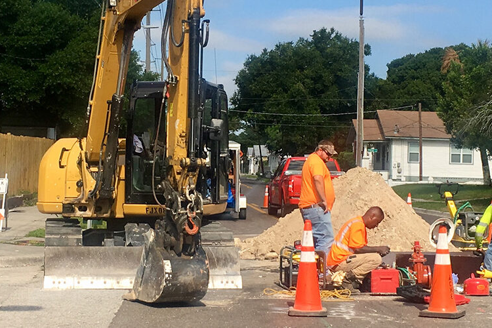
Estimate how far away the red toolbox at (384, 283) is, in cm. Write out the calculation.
Edges: (370, 281), (399, 281)
True span ≈ 33.5 cm
Span in the image = 399 − 370 = 29 px
Focal length ≈ 910 px
Distance from the camera = focal length × true span ÷ span in the image = 910 × 33.5 ÷ 29 = 1051.2 cm
